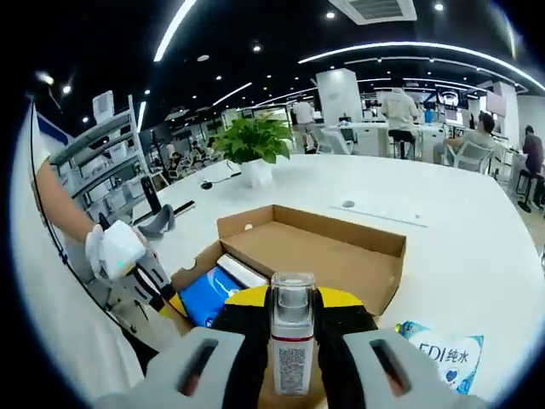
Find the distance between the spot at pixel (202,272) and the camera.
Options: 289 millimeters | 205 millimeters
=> 289 millimeters
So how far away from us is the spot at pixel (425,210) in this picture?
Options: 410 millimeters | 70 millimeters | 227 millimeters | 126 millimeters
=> 410 millimeters
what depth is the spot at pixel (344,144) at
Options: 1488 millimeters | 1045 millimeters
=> 1045 millimeters
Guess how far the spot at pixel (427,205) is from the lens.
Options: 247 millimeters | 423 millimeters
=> 423 millimeters
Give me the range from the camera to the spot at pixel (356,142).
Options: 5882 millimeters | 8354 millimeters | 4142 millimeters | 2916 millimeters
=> 2916 millimeters
